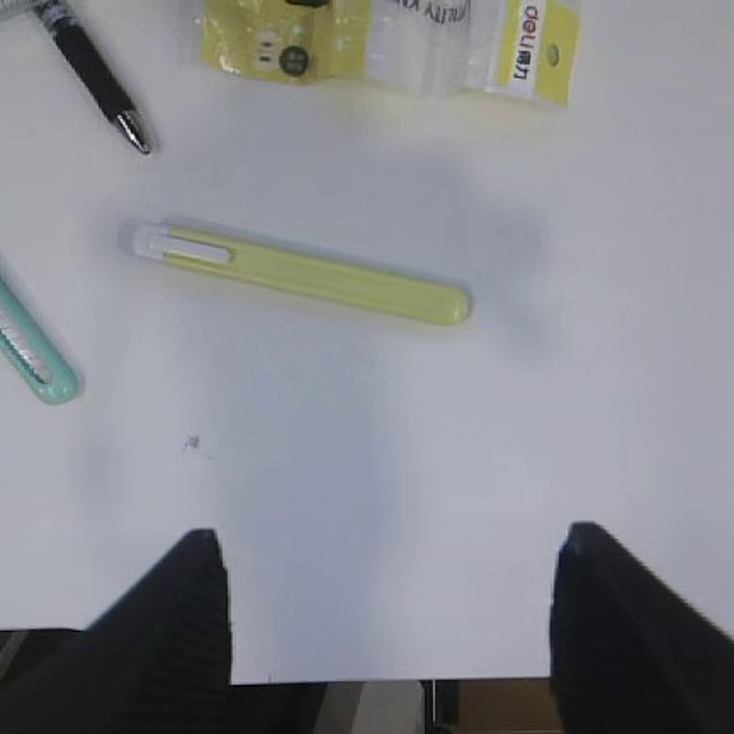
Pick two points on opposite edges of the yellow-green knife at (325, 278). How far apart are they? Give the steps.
True span ≈ 12.9 cm
Endpoints: (135, 237), (469, 310)
Apparent span = √((469 - 135)² + (310 - 237)²) = 342 px
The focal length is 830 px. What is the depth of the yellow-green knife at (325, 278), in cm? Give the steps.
Depth = focal length × true span / apparent span = 830 × 12.9 / 342 = 31.3 cm
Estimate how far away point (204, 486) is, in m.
0.331
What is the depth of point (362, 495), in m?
0.326
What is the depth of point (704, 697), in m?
0.076
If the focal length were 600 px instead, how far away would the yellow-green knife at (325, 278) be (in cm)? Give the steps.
Depth = focal length × true span / apparent span = 600 × 12.9 / 342 = 22.6 cm
